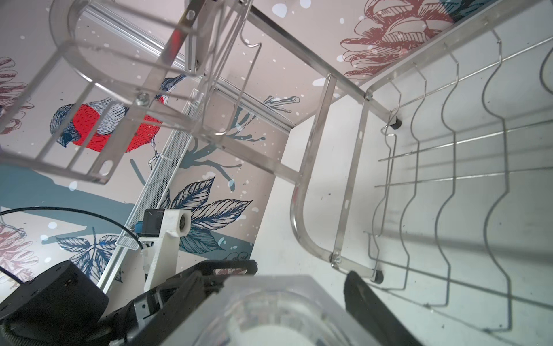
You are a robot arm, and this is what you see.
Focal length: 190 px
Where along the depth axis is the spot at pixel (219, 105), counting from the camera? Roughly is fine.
The distance from the camera to the spot at pixel (219, 105) is 73 centimeters.
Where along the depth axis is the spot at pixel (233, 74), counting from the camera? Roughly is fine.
The distance from the camera to the spot at pixel (233, 74) is 67 centimeters.
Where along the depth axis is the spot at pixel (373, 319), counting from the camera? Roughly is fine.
The distance from the camera to the spot at pixel (373, 319) is 7 centimeters.
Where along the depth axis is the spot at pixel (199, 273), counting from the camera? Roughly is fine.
The distance from the camera to the spot at pixel (199, 273) is 10 centimeters.
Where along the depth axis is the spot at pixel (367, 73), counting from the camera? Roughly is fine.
The distance from the camera to the spot at pixel (367, 73) is 48 centimeters.
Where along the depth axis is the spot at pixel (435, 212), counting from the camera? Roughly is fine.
The distance from the camera to the spot at pixel (435, 212) is 23 centimeters.
